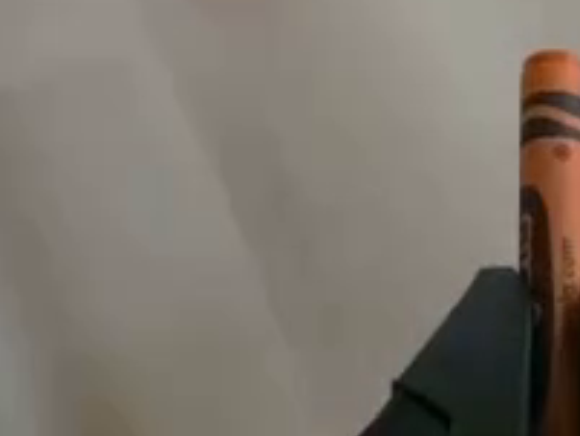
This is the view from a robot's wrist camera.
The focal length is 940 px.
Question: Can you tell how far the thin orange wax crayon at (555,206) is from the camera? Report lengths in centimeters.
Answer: 10.6 centimeters

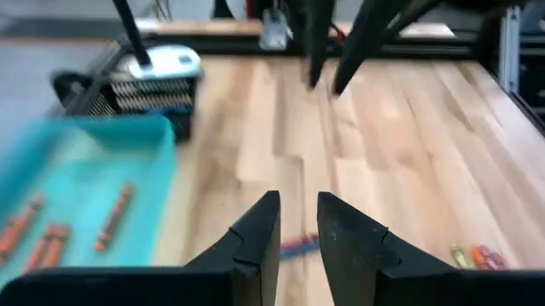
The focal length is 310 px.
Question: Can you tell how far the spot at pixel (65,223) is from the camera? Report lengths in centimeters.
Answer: 34.8 centimeters

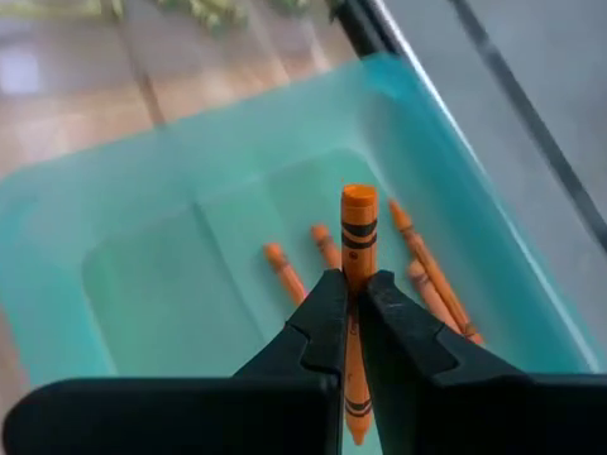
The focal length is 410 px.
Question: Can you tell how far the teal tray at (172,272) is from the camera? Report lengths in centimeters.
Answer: 20.5 centimeters

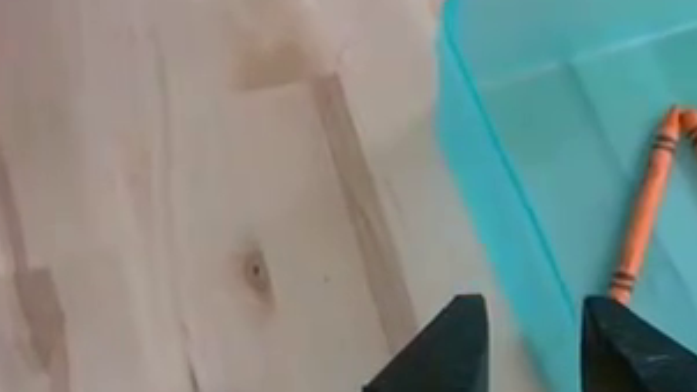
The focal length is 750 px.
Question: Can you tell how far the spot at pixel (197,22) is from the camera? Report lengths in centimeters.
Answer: 29.5 centimeters

